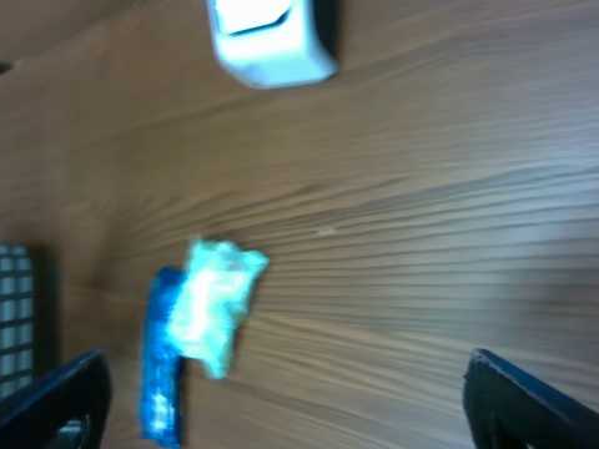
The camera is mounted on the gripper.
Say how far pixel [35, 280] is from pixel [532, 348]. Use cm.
distance from pixel [35, 280] to pixel [532, 348] is roughly 60.8 cm
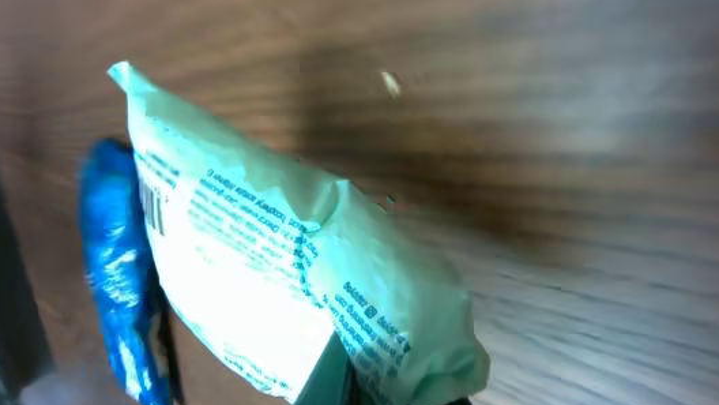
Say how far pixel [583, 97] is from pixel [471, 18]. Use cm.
distance from pixel [583, 97] to pixel [471, 18] is roughly 4.0 cm
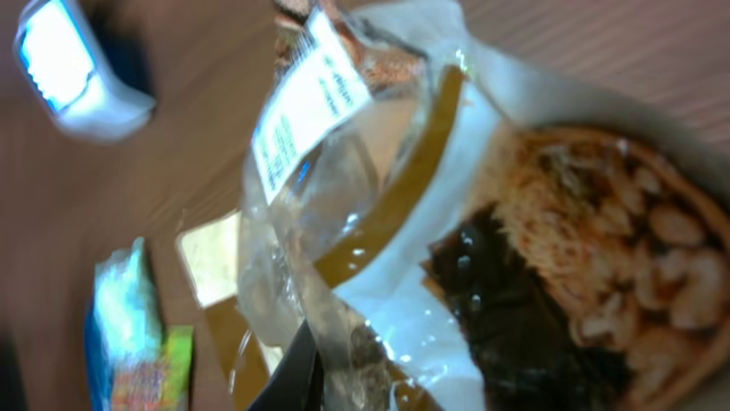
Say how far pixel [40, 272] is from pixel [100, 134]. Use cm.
distance from pixel [40, 272] to pixel [100, 134] is roughly 26.0 cm
